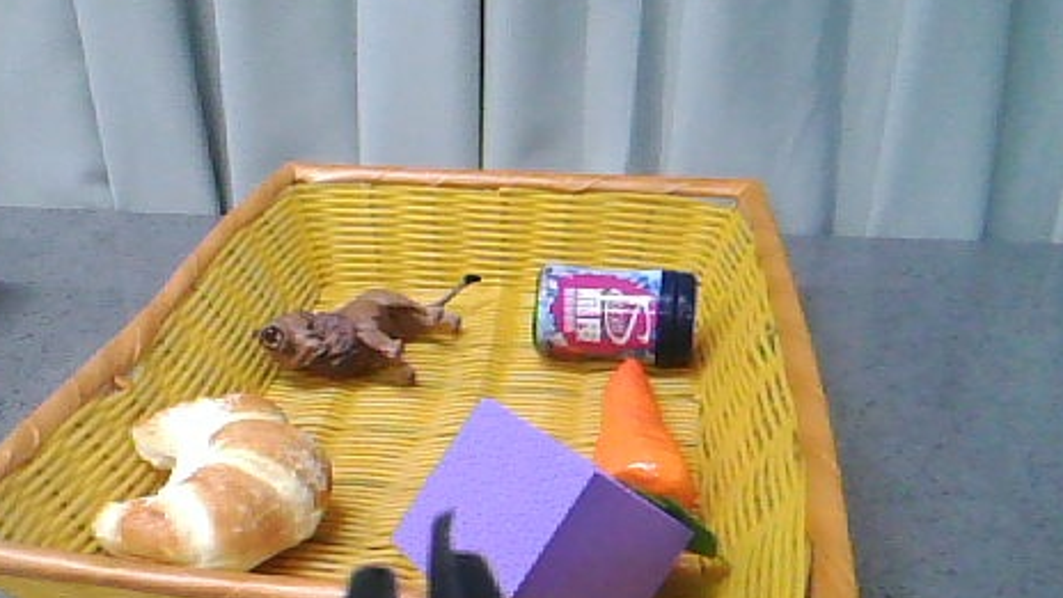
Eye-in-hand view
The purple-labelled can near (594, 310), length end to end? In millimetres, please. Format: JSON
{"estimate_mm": 76}
